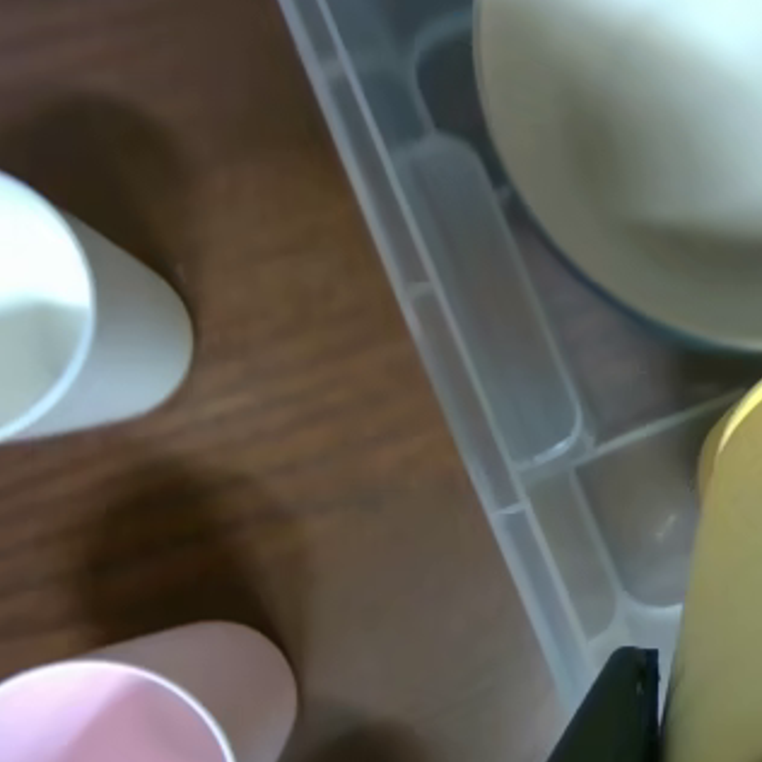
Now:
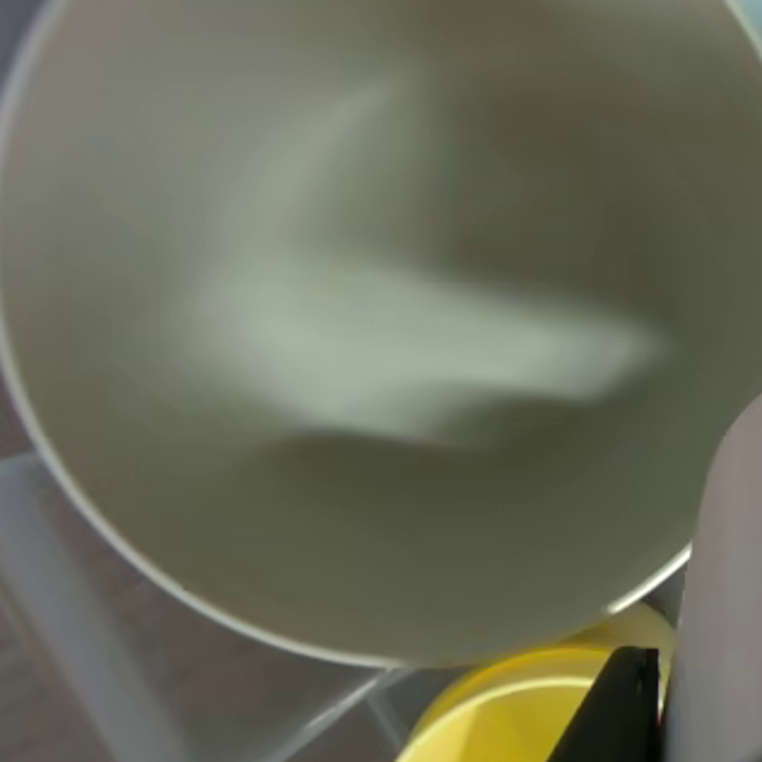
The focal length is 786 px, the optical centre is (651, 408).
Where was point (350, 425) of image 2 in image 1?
[628, 208]
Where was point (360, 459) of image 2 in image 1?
[640, 232]
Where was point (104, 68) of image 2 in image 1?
out of view
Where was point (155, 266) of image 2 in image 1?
[536, 31]
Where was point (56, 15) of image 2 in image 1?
out of view
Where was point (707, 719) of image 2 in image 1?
on the gripper
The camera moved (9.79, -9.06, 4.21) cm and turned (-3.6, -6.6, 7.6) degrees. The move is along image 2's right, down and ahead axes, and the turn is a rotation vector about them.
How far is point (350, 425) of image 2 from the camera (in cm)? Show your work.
Match in image 1: (628, 208)
Lens distortion: small
Without the rotation = (628, 208) rotated by (3.6, 6.6, -7.6) degrees = (689, 153)
Parallax in x = 689 - 350 = 339 px
Pixels from centre = 689 - 651 = 38 px
Depth = (focal length * move right - pixels from centre * move ahead) / parallax = (786 * 9.79 - 38 * 4.21) / 339 = (7694.94 - 159.98) / 339 = 7534.96 / 339 = 22.2 cm
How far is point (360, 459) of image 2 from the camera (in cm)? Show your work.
Match in image 1: (640, 232)
Lens distortion: small
Without the rotation = (640, 232) rotated by (3.6, 6.6, -7.6) degrees = (704, 176)
Parallax in x = 704 - 360 = 344 px
Pixels from centre = 704 - 651 = 53 px
Depth = (focal length * move right - pixels from centre * move ahead) / parallax = (786 * 9.79 - 53 * 4.21) / 344 = (7694.94 - 223.13) / 344 = 7471.81 / 344 = 21.7 cm
